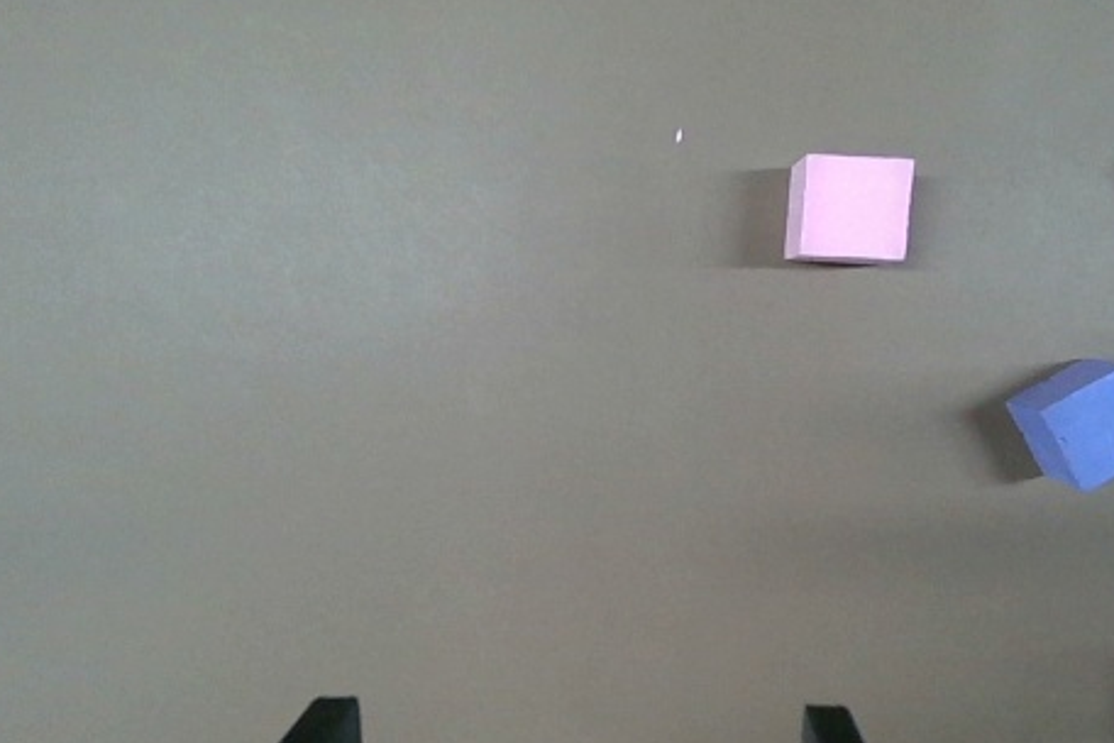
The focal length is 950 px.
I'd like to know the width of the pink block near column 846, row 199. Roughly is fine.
7 centimeters
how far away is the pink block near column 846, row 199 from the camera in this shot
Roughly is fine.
Its depth is about 55 centimeters.
